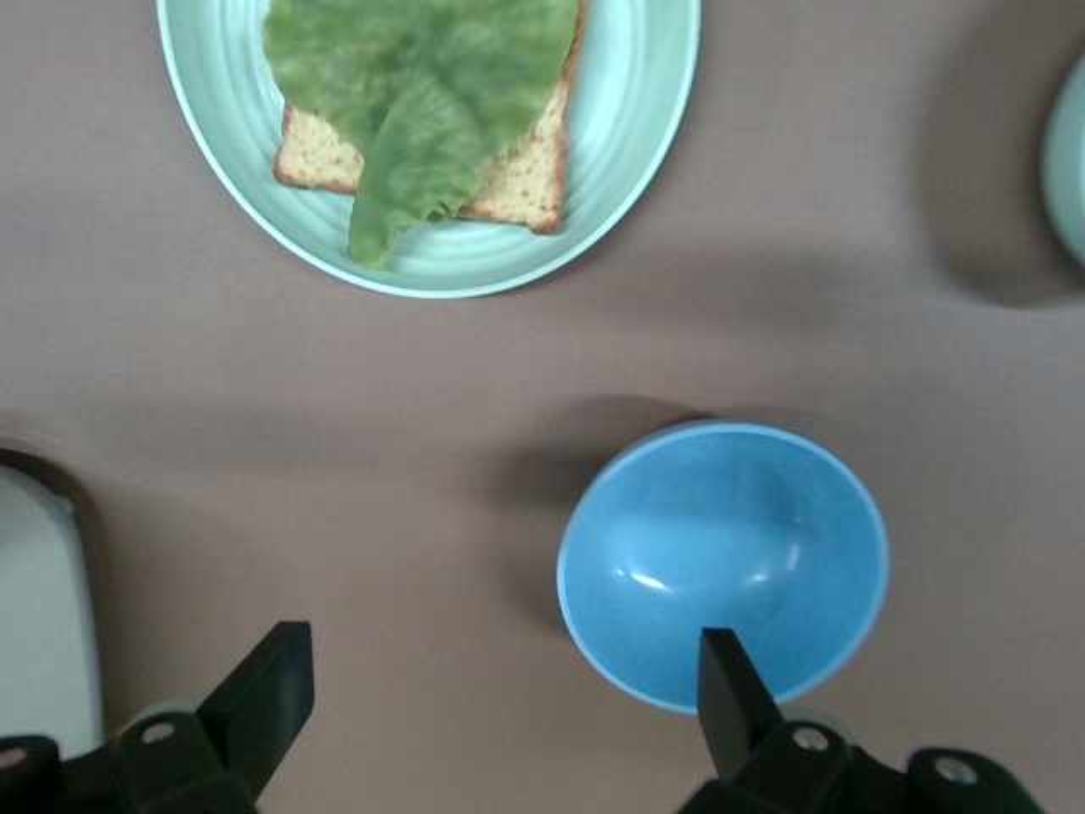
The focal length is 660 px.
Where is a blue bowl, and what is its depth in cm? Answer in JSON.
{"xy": [721, 524], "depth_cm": 31.7}
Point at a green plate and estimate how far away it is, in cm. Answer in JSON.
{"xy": [638, 60], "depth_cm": 25.6}
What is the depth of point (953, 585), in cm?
33.0
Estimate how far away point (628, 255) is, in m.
0.29
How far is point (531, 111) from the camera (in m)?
0.25
